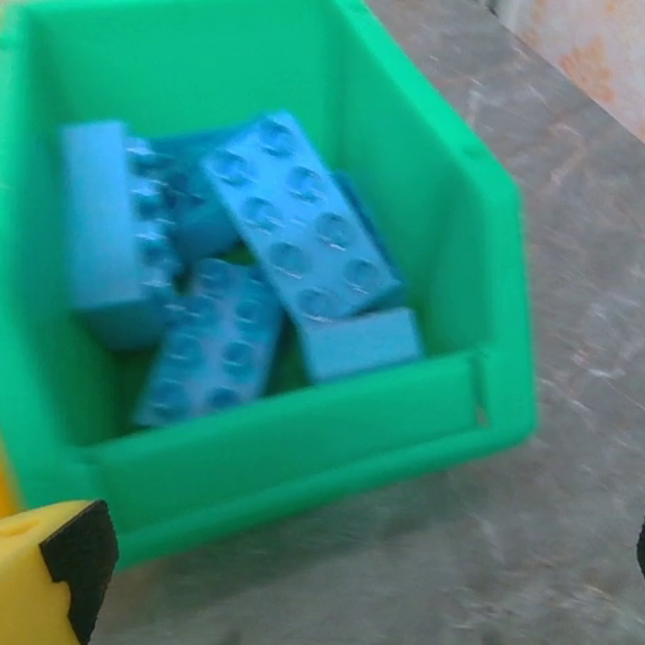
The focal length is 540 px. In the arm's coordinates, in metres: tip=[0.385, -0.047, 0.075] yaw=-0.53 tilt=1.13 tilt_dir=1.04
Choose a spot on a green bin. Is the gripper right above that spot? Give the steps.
Green bin: at (302, 427)
Where the gripper would land: (377, 604)
Error right in the image: about -0.017 m
Error up in the image: about 0.029 m
Image right, in the arm's axes = (cos(yaw), sin(yaw)) = (cos(-0.53), sin(-0.53)) = (0.863, -0.506)
Image up, in the arm's axes = (-sin(yaw), cos(yaw)) = (0.506, 0.863)
Move = error right * image right + error up * image up = -0.017 * (0.863, -0.506) + 0.029 * (0.506, 0.863) = (0.000, 0.034) m
Target = tip + move = (0.385, -0.047) + (0.000, 0.034) = (0.385, -0.013) m
Distance to move = sqrt(0.000^2 + 0.034^2) = 0.034 m
Lined up (within 0.02 m)? 0.034 >= 0.02, so no
